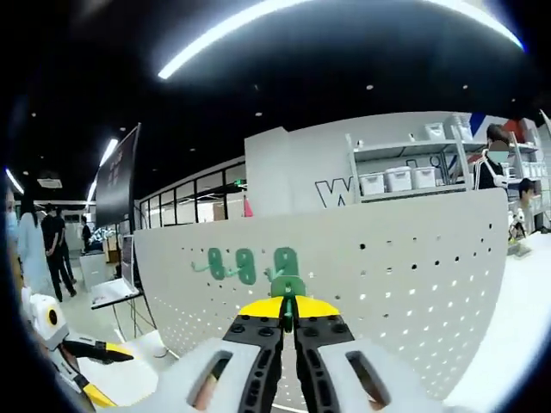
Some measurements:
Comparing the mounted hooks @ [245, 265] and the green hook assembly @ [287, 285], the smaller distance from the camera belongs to the green hook assembly.
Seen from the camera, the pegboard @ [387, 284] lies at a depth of 14.5 centimetres.
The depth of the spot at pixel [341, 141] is 254.9 centimetres.
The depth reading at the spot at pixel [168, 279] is 28.3 centimetres.
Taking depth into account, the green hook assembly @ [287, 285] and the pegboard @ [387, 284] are 10.0 centimetres apart.
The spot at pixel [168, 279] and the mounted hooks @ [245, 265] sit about 20.9 centimetres from each other.
